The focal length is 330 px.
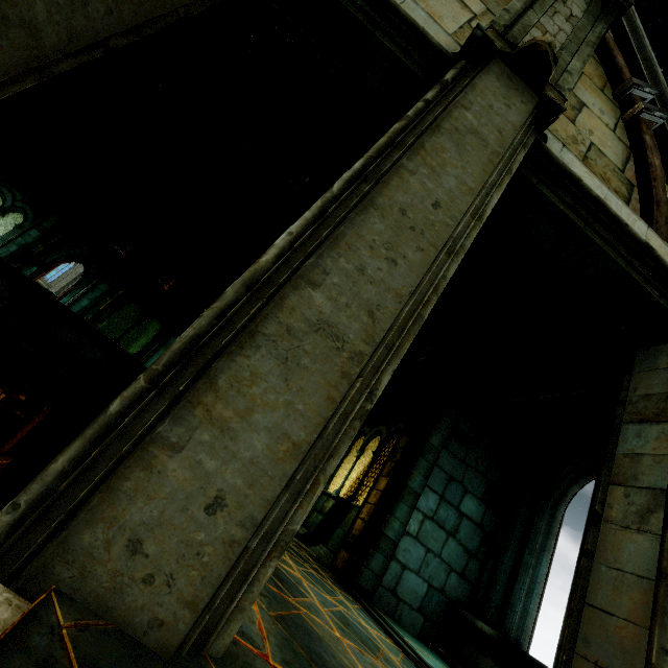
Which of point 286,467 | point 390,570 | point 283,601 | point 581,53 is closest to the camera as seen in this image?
point 286,467

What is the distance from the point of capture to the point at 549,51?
8.11 ft

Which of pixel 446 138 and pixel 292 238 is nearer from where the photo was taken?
pixel 292 238

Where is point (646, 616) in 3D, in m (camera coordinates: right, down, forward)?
(2.10, 1.89, 2.24)

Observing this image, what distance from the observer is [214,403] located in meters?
1.22

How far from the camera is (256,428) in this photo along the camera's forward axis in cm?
124

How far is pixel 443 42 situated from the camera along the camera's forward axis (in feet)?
9.67

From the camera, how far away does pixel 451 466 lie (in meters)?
6.23

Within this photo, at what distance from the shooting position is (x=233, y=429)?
3.98ft

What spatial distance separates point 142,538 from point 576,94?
5.91m

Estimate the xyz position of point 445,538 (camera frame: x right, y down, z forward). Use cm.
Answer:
(193, 355, 581)

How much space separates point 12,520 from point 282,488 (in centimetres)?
86

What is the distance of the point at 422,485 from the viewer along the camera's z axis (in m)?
5.98

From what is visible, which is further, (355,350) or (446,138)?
(446,138)

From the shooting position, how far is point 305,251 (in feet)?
5.56

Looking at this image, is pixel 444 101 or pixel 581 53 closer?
pixel 444 101

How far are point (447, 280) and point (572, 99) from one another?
12.7 ft

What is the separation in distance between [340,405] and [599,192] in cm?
340

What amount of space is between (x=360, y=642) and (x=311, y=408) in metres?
2.64

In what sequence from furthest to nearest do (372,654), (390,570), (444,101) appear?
(390,570), (372,654), (444,101)

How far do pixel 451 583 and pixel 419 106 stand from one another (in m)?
6.79

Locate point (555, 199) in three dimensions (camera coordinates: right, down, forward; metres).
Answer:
(2.02, -1.22, 3.05)

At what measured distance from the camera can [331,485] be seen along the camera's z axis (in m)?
9.27
